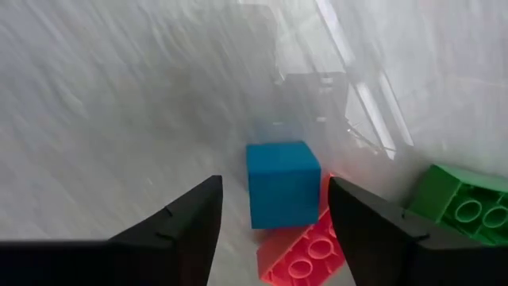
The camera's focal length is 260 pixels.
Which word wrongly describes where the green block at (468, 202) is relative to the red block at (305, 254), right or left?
left
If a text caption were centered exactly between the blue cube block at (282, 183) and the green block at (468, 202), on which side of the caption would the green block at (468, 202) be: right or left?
right
